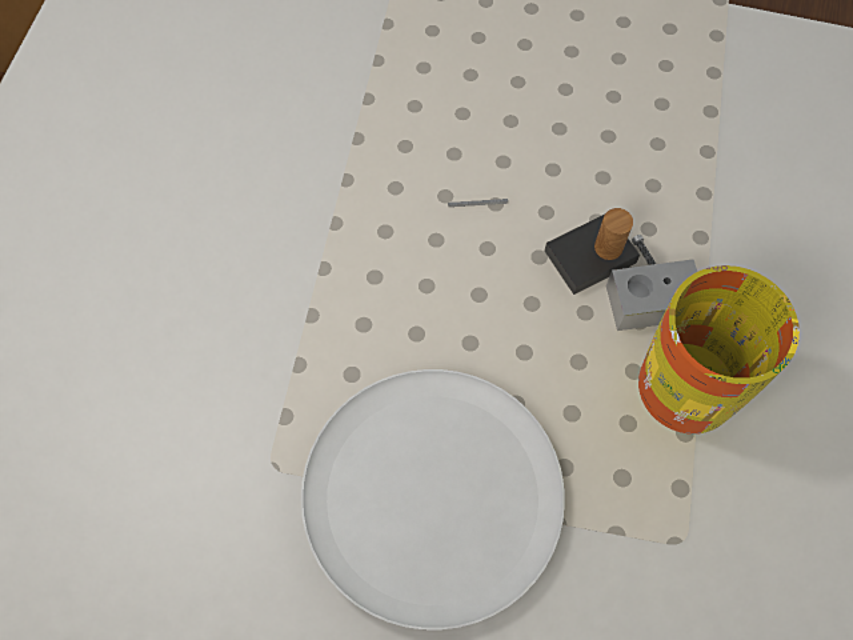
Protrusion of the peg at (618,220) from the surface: 4 centimeters
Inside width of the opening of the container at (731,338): 8 centimeters
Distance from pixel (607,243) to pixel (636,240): 5 centimeters
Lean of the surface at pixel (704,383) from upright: 0 degrees
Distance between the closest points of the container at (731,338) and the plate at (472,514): 8 centimeters
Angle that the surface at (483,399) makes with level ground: 22 degrees
